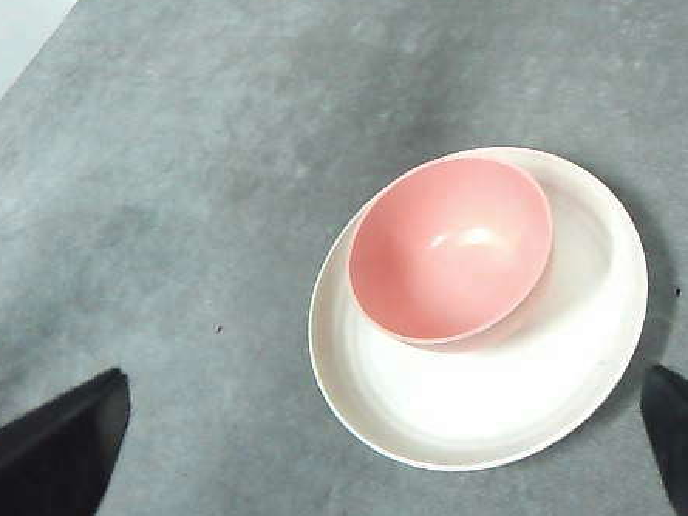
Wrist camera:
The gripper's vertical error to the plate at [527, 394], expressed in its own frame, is 149 millimeters down.
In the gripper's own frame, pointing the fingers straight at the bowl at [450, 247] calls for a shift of 42 millimeters right and 105 millimeters down.
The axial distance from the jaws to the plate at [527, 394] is 210 millimeters.
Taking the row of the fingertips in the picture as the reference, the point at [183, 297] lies above it.
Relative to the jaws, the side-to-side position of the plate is 76 millimeters right.
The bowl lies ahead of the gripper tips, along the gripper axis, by 306 millimeters.
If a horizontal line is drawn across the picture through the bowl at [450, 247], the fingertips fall below it.
